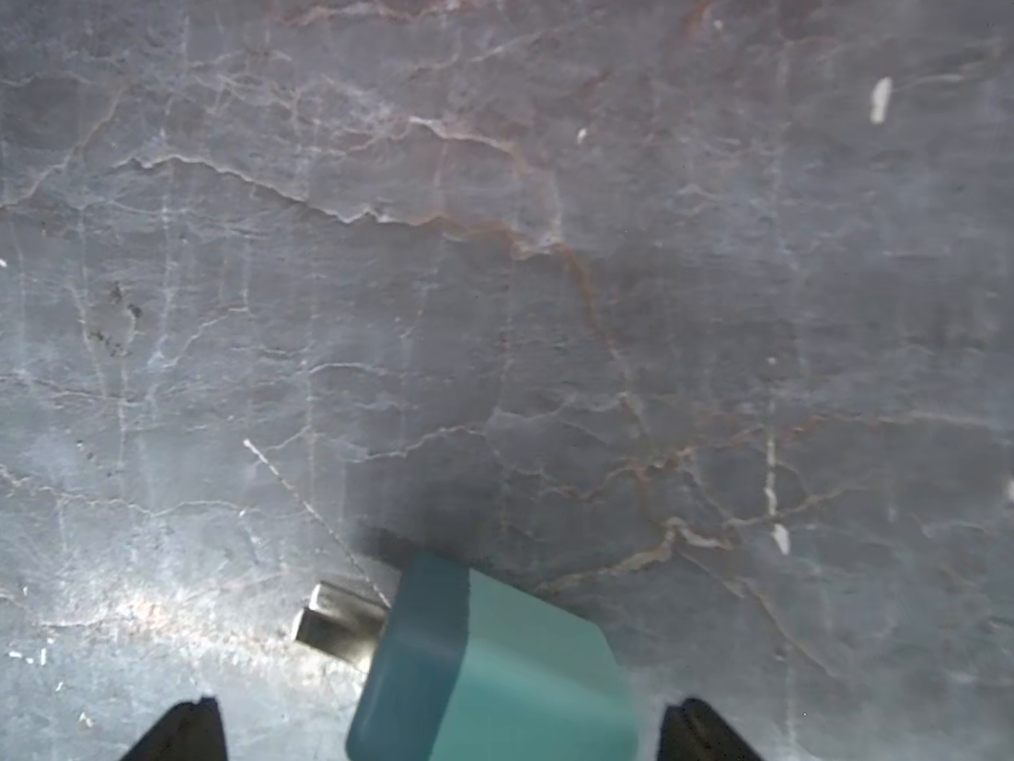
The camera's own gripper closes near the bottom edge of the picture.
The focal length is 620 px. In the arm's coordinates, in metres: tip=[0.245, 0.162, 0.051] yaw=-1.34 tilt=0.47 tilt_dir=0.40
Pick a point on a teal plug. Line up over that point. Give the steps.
Teal plug: at (489, 710)
Spot straight below the gripper: (446, 715)
Error right in the picture ≈ 0.007 m
Error up in the picture ≈ 0.000 m
Picture right, in the arm's axes = (cos(yaw), sin(yaw)) = (cos(-1.34), sin(-1.34)) = (0.229, -0.973)
Picture up, in the arm's axes = (-sin(yaw), cos(yaw)) = (0.973, 0.229)
Move = error right * picture right + error up * picture up = 0.007 * (0.229, -0.973) + 0.000 * (0.973, 0.229) = (0.002, -0.007) m
Target = tip + move = (0.245, 0.162) + (0.002, -0.007) = (0.247, 0.155) m
Length of the move = sqrt(0.002^2 + (-0.007)^2) = 0.007 m
Lined up before the move (within 0.02 m)? 0.007 < 0.02, so yes
